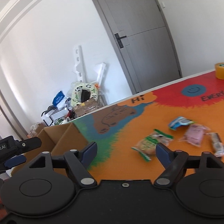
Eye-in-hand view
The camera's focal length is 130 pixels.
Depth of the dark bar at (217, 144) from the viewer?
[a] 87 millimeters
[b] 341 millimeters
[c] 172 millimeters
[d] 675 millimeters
[c]
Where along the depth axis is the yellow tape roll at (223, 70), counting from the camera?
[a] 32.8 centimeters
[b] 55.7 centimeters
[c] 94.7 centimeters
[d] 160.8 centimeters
[a]
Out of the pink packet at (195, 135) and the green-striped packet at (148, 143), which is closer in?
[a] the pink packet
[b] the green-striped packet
[a]
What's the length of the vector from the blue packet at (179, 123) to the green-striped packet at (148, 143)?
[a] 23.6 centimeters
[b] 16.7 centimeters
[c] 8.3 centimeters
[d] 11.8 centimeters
[c]
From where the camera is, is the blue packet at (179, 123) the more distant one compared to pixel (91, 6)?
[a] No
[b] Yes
[a]
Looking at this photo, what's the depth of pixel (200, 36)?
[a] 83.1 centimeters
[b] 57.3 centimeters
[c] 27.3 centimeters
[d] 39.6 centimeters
[a]
